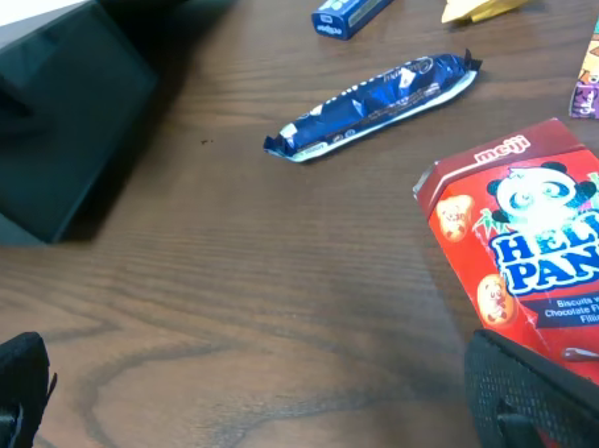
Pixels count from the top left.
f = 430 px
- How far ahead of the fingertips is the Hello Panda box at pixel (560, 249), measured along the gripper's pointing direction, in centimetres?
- 7.2 cm in the pointing direction.
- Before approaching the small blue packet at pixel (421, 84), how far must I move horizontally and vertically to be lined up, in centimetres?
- That's 10.9 cm right and 3.0 cm up.
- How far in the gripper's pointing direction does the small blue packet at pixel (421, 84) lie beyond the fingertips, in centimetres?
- 21.2 cm forward.
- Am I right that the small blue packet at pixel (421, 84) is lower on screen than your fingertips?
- No.
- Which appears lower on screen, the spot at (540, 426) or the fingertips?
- The spot at (540, 426) is lower in the camera image.
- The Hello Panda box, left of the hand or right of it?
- Right, no doubt.
